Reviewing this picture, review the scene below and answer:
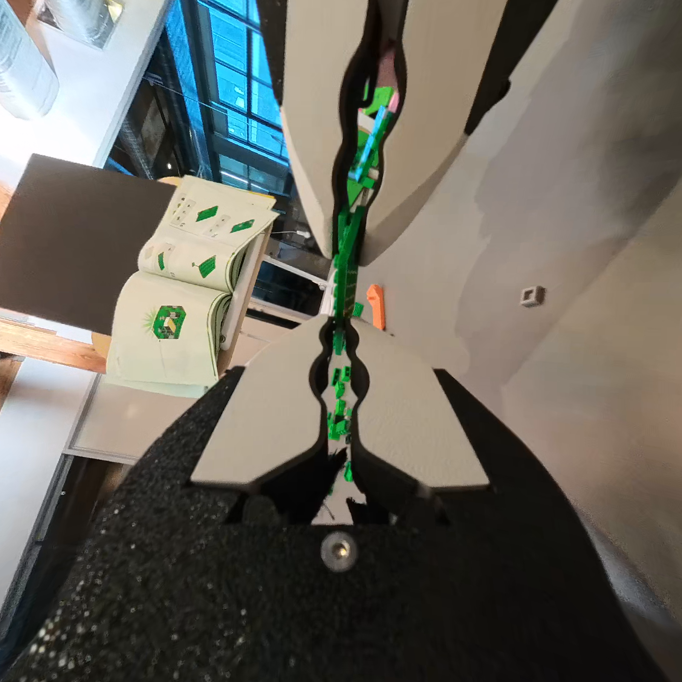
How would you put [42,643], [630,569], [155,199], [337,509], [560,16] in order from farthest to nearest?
[155,199], [337,509], [560,16], [630,569], [42,643]

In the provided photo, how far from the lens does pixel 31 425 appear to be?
308.3cm

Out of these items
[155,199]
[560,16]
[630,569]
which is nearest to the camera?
[630,569]

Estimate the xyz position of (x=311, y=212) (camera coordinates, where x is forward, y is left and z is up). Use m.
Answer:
(0.121, 0.012, 0.051)

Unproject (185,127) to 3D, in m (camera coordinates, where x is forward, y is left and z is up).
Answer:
(4.742, 2.462, 3.370)

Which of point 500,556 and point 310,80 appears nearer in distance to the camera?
point 500,556

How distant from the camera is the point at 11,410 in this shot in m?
3.043

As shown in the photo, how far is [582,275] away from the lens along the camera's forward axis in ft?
0.404

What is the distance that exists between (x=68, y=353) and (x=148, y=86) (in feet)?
12.116

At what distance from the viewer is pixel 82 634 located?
4.2 centimetres

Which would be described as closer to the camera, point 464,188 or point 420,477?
point 420,477

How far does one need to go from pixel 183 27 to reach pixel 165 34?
0.501m

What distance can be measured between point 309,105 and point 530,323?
126mm

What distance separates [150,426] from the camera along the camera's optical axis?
11.176 feet

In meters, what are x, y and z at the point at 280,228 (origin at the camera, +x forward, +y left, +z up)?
(4.290, 0.871, 1.596)

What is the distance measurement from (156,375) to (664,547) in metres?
0.543

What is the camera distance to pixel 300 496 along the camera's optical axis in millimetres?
73

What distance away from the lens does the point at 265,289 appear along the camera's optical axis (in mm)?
4090

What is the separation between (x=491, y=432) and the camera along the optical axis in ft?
0.248

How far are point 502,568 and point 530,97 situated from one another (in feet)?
0.808

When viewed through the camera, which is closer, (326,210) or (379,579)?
(379,579)

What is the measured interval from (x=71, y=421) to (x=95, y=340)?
3.757 metres

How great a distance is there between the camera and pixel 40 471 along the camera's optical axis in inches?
121.02
